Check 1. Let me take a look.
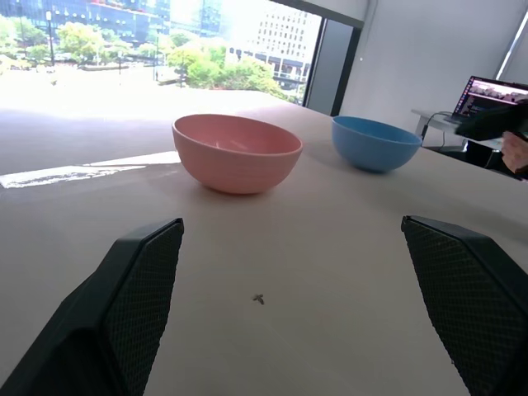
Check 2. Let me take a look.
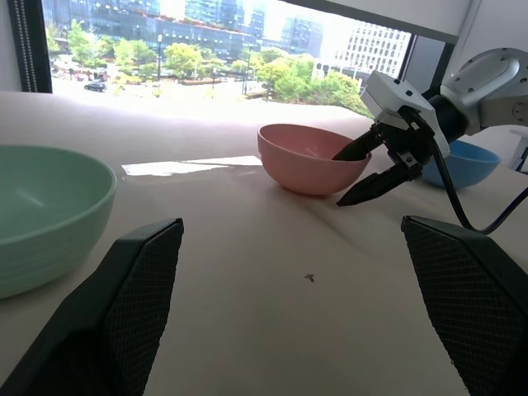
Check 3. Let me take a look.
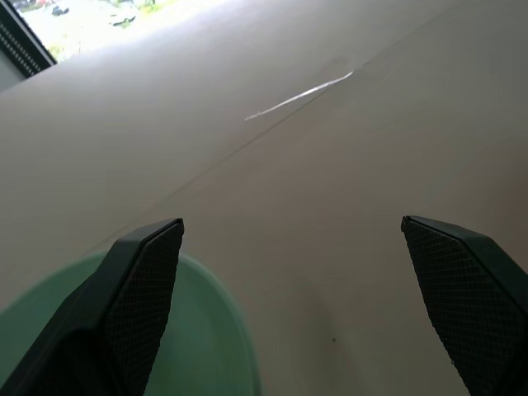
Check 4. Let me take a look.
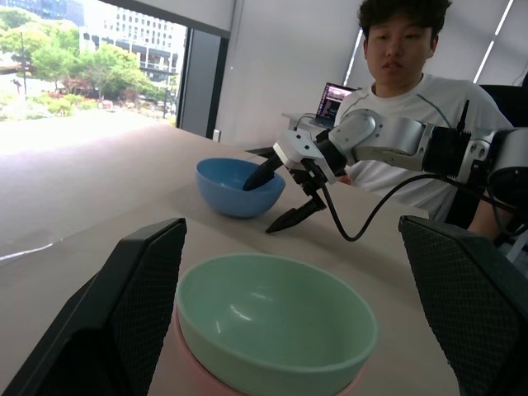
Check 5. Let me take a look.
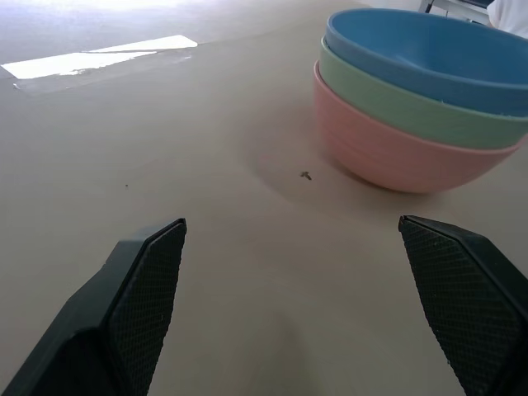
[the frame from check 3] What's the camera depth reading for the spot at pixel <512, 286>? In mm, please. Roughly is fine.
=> 61 mm
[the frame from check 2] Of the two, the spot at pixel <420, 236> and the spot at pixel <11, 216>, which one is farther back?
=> The spot at pixel <11, 216>
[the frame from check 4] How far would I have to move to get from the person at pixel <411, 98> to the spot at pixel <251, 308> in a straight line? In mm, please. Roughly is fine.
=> 756 mm
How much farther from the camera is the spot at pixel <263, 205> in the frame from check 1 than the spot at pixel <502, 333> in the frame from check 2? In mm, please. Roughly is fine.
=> 265 mm
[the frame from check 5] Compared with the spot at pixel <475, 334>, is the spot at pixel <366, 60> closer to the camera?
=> No
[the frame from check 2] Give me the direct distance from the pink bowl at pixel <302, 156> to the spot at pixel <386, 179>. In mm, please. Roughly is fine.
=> 81 mm
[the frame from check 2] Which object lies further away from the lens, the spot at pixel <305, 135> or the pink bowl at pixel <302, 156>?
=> The spot at pixel <305, 135>
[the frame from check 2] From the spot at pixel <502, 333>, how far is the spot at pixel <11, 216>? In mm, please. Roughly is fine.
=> 274 mm
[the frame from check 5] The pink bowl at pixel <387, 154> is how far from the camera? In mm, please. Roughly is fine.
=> 177 mm
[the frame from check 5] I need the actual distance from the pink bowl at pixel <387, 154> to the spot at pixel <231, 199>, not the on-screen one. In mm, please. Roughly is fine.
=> 90 mm
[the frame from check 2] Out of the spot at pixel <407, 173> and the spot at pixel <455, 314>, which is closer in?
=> The spot at pixel <455, 314>
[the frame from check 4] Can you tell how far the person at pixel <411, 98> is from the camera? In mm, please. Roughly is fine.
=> 825 mm
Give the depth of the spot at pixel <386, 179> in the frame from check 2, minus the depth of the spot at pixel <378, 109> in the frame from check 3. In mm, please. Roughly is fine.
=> 55 mm
